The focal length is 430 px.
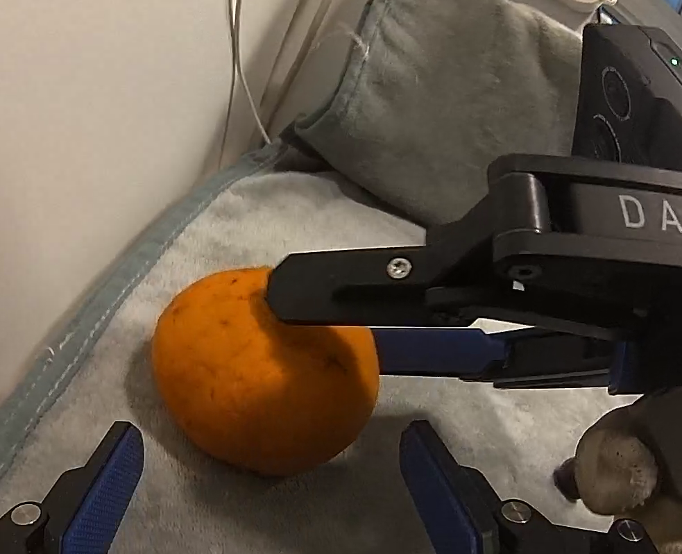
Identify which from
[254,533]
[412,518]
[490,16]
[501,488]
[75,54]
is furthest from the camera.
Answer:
[490,16]

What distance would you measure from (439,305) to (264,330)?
0.046 meters

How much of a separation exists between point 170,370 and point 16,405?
5.7 centimetres

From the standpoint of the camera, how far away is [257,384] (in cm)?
10.4

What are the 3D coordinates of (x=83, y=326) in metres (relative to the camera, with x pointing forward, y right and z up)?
(0.136, -0.095, -0.017)

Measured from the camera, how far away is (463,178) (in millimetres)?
298

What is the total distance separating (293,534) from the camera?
114mm

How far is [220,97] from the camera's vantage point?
0.220 m

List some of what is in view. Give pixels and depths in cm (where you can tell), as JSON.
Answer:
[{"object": "small dark fruit", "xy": [567, 482]}, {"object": "large orange", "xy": [254, 381], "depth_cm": 10.4}, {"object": "folded grey blanket", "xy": [456, 96], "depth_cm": 27.1}]

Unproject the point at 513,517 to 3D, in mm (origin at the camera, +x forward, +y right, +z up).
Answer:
(73, 38, -48)

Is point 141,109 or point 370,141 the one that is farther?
point 370,141

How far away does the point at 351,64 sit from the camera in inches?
9.28

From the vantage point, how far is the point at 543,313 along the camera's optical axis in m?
0.084

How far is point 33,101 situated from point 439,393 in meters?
0.196

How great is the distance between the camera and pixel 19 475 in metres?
0.084

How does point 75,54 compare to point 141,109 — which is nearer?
point 75,54

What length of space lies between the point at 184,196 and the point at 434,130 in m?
0.171

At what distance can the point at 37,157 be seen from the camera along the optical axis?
0.292 feet
